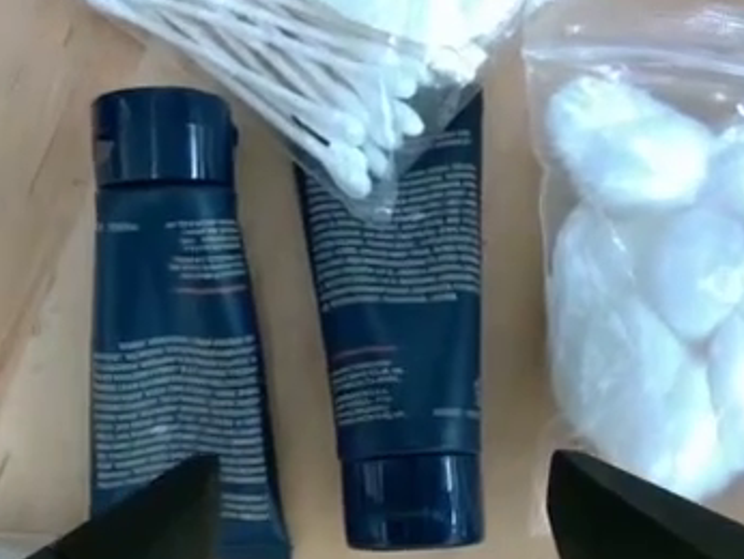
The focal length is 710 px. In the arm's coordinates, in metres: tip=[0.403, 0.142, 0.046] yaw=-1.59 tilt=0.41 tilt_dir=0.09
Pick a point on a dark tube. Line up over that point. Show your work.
Dark tube: pixel (177, 400)
Going straight down, the gripper lands at: (396, 478)
Gap right in the picture ≈ -0.045 m
Gap up in the picture ≈ 0.015 m
Picture right, in the arm's axes = (cos(yaw), sin(yaw)) = (cos(-1.59), sin(-1.59)) = (-0.019, -1.000)
Picture up, in the arm's axes = (-sin(yaw), cos(yaw)) = (1.000, -0.019)
Move = gap right * picture right + gap up * picture up = -0.045 * (-0.019, -1.000) + 0.015 * (1.000, -0.019) = (0.016, 0.045) m
Goal = tip + move = (0.403, 0.142) + (0.016, 0.045) = (0.419, 0.187) m
Length of the move = sqrt(0.016^2 + 0.045^2) = 0.048 m
Already lined up (within 0.02 m)? 0.048 >= 0.02, so no
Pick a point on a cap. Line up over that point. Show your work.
Cap: pixel (162, 127)
Going straight down, the gripper lands at: (396, 478)
Gap right in the picture ≈ -0.045 m
Gap up in the picture ≈ 0.067 m
Picture right, in the arm's axes = (cos(yaw), sin(yaw)) = (cos(-1.59), sin(-1.59)) = (-0.019, -1.000)
Picture up, in the arm's axes = (-sin(yaw), cos(yaw)) = (1.000, -0.019)
Move = gap right * picture right + gap up * picture up = -0.045 * (-0.019, -1.000) + 0.067 * (1.000, -0.019) = (0.068, 0.044) m
Goal = tip + move = (0.403, 0.142) + (0.068, 0.044) = (0.471, 0.186) m
Length of the move = sqrt(0.068^2 + 0.044^2) = 0.081 m
Already lined up (within 0.02 m)? 0.081 >= 0.02, so no
